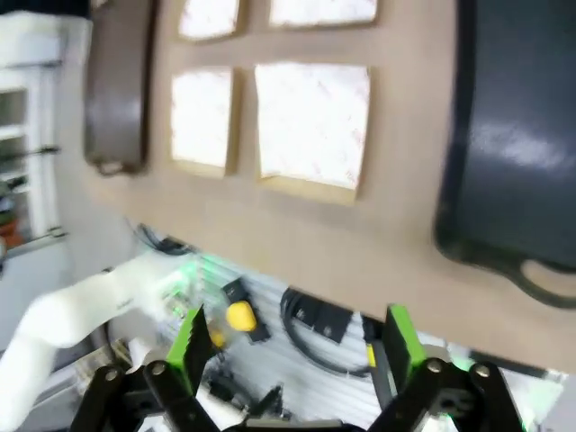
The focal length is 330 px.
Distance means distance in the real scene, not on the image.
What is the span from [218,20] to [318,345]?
1.937 ft

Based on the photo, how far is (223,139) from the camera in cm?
43.6

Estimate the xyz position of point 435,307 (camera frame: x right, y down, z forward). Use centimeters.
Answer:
(15.7, 9.2, 32.9)

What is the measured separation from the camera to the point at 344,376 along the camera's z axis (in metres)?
0.600

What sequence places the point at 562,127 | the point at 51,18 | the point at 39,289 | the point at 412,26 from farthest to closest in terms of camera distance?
the point at 39,289 > the point at 51,18 > the point at 412,26 > the point at 562,127

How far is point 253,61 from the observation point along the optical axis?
380mm

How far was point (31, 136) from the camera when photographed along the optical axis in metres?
2.698

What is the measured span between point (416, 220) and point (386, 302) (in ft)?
0.342

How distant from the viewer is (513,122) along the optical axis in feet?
0.790

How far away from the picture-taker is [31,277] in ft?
9.436

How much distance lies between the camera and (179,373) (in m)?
0.101

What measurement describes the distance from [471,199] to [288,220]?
21.8 centimetres

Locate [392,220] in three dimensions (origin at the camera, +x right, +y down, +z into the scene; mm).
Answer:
(106, -4, 334)

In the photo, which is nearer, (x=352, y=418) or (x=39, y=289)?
(x=352, y=418)

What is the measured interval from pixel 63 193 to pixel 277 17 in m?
3.558

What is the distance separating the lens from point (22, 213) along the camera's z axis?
2781 millimetres

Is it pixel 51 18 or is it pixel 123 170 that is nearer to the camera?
pixel 123 170

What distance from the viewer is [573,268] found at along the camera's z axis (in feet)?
0.763

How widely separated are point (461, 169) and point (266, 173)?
0.232 meters

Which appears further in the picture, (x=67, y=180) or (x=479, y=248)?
(x=67, y=180)

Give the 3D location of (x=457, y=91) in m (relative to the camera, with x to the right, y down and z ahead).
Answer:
(0.147, -0.117, 0.249)

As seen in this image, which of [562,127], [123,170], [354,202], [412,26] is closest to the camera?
[562,127]

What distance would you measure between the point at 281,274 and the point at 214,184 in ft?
0.530
